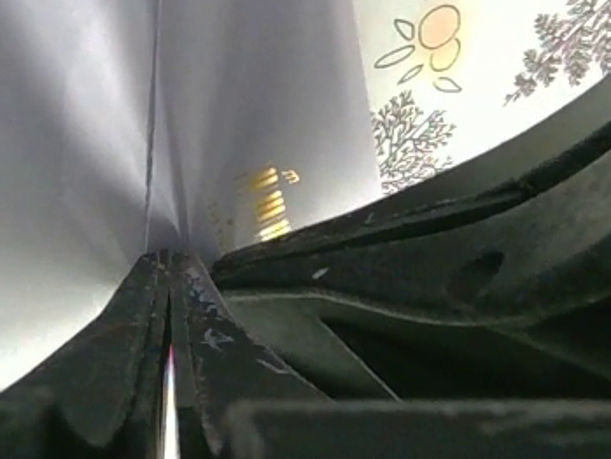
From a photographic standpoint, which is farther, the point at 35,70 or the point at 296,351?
the point at 296,351

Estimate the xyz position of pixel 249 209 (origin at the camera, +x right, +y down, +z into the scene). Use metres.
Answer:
(-0.012, -0.004, 0.152)

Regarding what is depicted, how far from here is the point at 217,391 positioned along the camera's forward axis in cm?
8.0

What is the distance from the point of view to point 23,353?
0.463 feet

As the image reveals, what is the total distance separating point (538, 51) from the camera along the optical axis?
0.18 m

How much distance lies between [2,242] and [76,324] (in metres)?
0.03

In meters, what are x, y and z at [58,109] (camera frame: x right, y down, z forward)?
(-0.041, -0.020, 0.119)

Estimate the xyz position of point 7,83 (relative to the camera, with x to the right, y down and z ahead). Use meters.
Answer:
(-0.047, -0.023, 0.111)

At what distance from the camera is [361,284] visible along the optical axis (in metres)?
0.11

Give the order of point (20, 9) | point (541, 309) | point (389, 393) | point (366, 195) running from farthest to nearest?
1. point (366, 195)
2. point (389, 393)
3. point (20, 9)
4. point (541, 309)

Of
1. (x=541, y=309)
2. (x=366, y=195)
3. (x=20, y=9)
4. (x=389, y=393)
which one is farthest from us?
(x=366, y=195)

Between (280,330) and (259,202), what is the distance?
0.097 ft

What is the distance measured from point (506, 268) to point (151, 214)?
7.5cm

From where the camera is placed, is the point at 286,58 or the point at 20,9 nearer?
the point at 20,9

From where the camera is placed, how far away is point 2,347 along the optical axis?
0.453 feet

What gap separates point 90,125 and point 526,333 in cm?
7.6

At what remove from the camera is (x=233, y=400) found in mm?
78

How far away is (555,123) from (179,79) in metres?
0.06

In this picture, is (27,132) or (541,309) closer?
(541,309)

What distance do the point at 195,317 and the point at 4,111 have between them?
0.150ft

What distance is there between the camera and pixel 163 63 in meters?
0.12

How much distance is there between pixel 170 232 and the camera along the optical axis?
14.5 centimetres

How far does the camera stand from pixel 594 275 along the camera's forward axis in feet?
0.22
